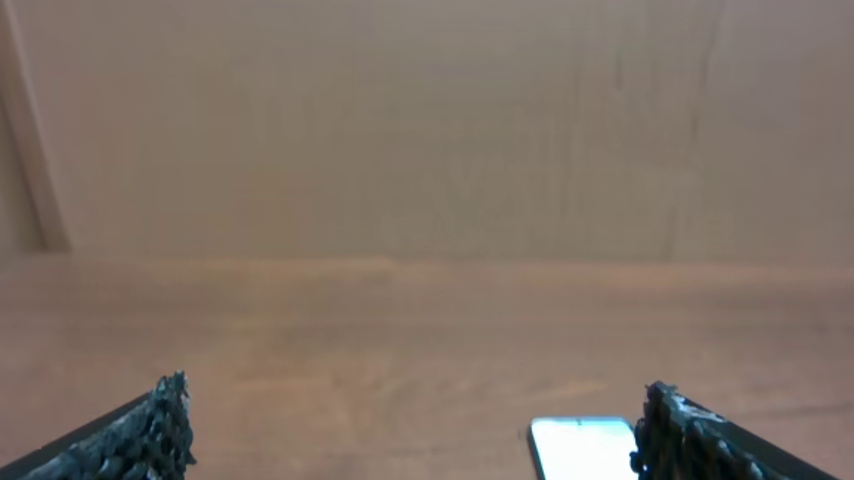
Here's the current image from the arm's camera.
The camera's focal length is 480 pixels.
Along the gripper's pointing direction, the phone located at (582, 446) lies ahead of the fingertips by 0.168 meters.
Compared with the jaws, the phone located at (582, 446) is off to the right.
